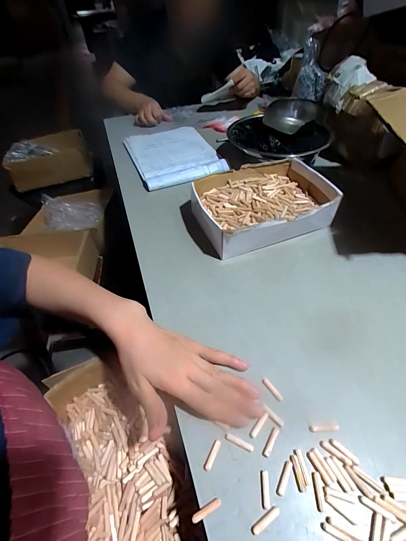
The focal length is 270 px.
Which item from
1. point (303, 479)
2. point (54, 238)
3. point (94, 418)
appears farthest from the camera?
point (54, 238)

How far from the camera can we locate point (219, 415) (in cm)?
28.3

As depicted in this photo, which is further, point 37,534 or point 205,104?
point 205,104

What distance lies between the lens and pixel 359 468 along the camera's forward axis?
26.3 cm

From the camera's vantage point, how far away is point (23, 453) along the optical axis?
209 millimetres

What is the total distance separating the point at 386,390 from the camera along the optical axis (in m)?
0.32

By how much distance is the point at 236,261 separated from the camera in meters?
0.46

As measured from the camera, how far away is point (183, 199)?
22.90 inches

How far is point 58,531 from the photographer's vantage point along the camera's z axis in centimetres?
21.3

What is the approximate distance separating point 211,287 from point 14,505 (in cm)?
32.0

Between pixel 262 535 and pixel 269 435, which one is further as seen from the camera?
pixel 269 435

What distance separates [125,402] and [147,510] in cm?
12.8

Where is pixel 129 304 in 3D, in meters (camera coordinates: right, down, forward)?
(-0.096, 0.044, 0.345)

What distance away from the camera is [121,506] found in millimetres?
309

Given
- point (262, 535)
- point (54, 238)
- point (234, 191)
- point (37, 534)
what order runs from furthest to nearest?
point (54, 238) > point (234, 191) > point (262, 535) > point (37, 534)

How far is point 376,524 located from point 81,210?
1.06 m

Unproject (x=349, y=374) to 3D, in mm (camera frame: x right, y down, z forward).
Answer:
(183, 130, 333)

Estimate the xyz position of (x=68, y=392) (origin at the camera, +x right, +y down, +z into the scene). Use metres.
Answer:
(-0.211, 0.191, 0.417)

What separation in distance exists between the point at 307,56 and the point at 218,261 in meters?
0.71

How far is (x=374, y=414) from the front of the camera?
300 mm

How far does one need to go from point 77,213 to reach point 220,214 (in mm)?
705

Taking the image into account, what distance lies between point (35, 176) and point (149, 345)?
3.351ft

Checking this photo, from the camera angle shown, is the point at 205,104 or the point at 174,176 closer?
the point at 174,176
